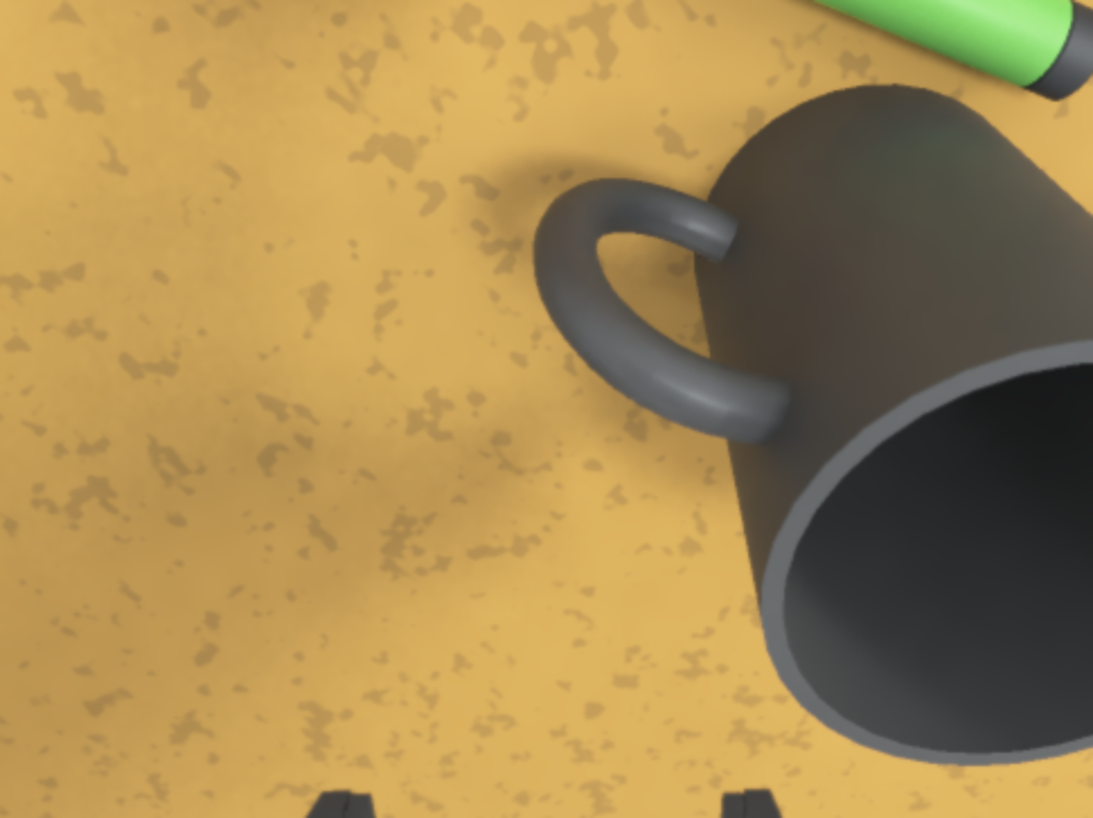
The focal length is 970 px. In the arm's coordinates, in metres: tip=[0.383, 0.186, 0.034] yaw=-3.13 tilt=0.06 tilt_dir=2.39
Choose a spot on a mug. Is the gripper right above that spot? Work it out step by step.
Mug: at (999, 501)
Spot straight below the gripper: (574, 281)
Error right in the picture ≈ 0.084 m
Error up in the picture ≈ -0.023 m
Picture right, in the arm's axes = (cos(yaw), sin(yaw)) = (cos(-3.13), sin(-3.13)) = (-1.000, -0.012)
Picture up, in the arm's axes = (-sin(yaw), cos(yaw)) = (0.012, -1.000)
Move = error right × picture right + error up × picture up = 0.084 × (-1.000, -0.012) + (-0.023) × (0.012, -1.000) = (-0.084, 0.022) m
Target = tip + move = (0.383, 0.186) + (-0.084, 0.022) = (0.299, 0.208) m
Length of the move = √((-0.084)² + 0.022²) = 0.087 m
Lined up (within 0.02 m)? 0.087 ≥ 0.02, so no
